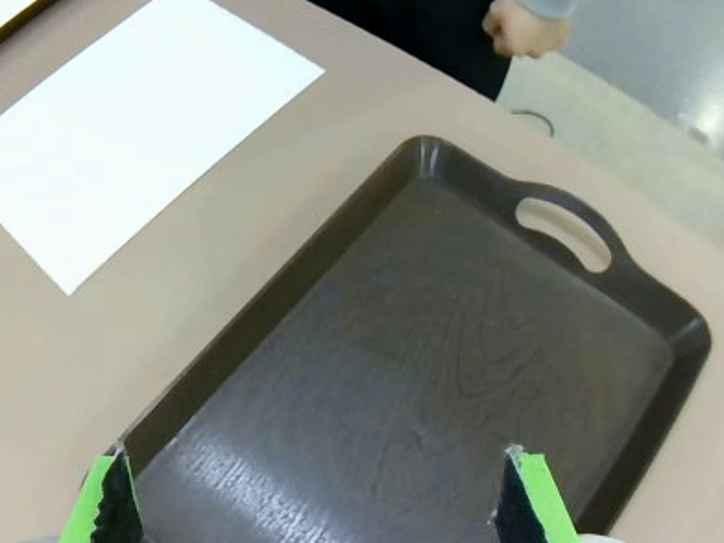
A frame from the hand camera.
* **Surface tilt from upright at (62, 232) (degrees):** 90
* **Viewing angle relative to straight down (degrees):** 26
